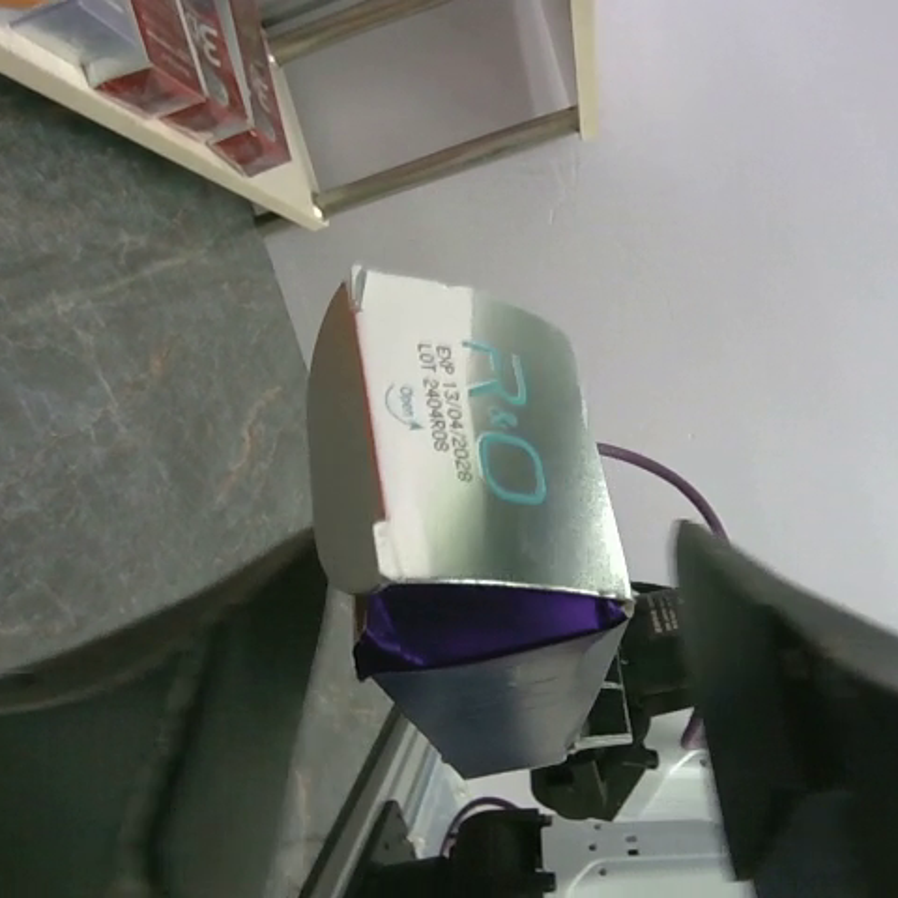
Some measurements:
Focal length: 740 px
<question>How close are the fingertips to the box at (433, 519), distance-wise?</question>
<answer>About 5.7 centimetres.</answer>
